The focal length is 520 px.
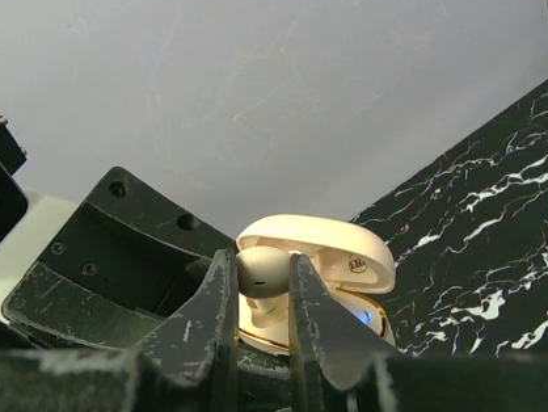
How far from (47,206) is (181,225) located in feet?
0.20

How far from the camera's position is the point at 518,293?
1.793 ft

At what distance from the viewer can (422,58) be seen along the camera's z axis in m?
0.70

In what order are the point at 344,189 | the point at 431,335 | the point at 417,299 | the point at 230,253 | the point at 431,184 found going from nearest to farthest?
the point at 230,253 → the point at 431,335 → the point at 417,299 → the point at 431,184 → the point at 344,189

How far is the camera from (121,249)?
0.710ft

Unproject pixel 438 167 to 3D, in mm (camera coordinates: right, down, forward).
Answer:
(234, -55, 730)

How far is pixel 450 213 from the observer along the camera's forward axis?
66.4cm

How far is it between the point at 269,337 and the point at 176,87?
0.50 meters

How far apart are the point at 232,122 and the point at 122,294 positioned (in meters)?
0.46

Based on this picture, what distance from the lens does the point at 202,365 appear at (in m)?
0.07

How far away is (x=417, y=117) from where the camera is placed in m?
0.75

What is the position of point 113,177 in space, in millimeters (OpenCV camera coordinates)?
(-67, -12, 214)

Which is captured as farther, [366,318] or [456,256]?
[456,256]

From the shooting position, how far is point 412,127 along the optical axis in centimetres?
75.5

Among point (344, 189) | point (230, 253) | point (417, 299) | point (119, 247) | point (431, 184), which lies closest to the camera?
point (230, 253)

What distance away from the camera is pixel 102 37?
0.55m

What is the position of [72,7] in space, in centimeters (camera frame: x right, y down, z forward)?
(-20.9, -20.6, 52.6)

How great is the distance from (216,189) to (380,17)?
1.011 ft

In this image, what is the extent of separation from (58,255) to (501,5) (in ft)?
2.33

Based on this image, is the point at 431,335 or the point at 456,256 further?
the point at 456,256

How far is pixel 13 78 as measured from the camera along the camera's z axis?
0.54 meters

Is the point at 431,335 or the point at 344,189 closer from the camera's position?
the point at 431,335

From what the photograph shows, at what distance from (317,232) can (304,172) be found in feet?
1.89
